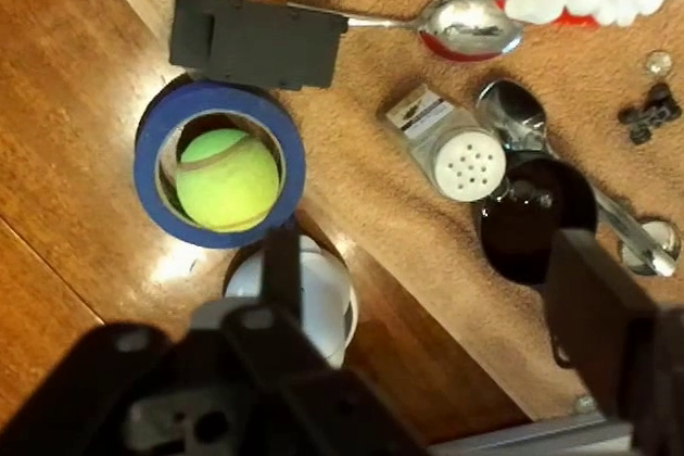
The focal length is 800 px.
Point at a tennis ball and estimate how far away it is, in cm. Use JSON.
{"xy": [225, 173], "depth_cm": 47.0}
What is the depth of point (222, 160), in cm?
46.9
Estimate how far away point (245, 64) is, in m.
0.467
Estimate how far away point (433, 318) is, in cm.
58.3
